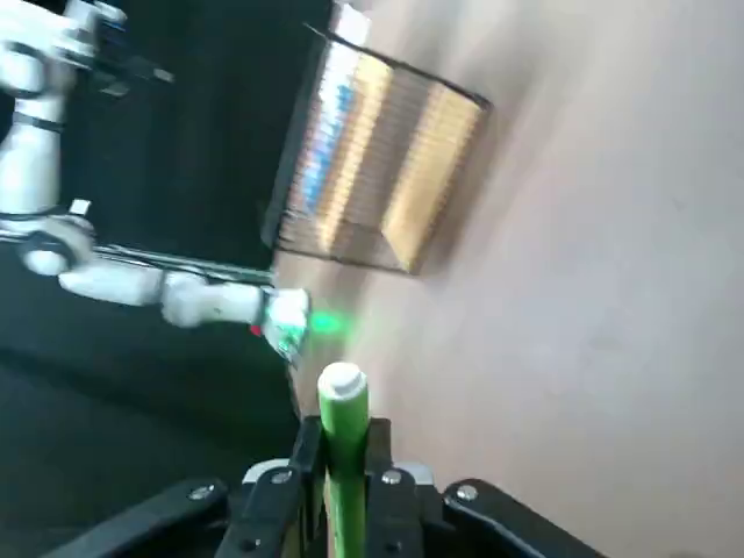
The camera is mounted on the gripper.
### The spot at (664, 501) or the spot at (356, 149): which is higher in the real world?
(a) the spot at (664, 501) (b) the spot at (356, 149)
b

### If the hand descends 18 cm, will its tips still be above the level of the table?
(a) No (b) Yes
b

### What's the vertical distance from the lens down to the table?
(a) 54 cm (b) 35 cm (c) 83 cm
b

